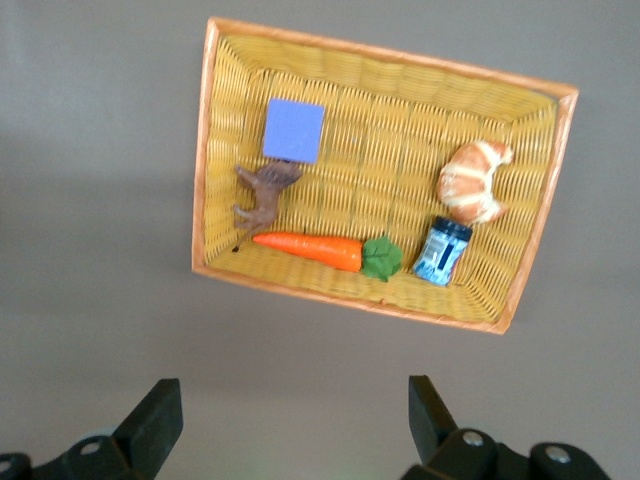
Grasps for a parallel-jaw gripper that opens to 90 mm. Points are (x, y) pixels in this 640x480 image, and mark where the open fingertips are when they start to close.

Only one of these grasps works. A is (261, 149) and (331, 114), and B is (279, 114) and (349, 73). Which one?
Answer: A

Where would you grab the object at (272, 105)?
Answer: [[261, 127], [330, 137]]

